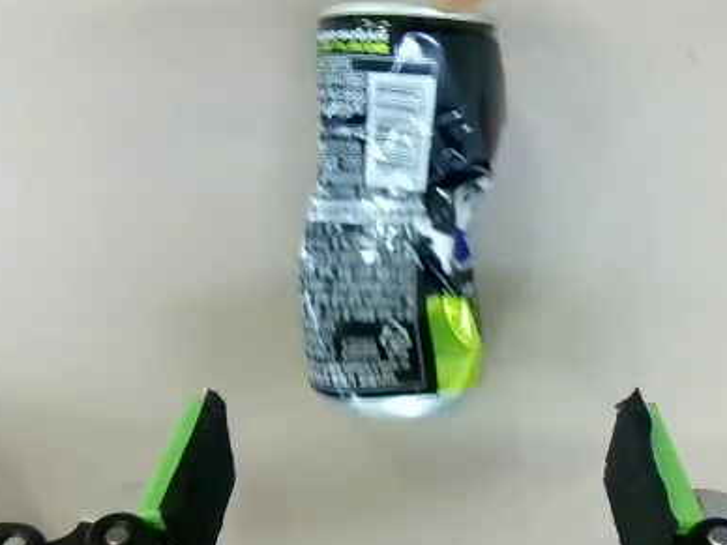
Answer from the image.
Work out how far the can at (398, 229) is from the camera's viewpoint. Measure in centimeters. 17.7 cm
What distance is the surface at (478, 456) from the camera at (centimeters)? 23.1 cm
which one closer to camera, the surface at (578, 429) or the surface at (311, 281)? The surface at (311, 281)
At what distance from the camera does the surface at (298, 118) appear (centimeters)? 21.0 cm
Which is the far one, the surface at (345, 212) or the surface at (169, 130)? The surface at (169, 130)
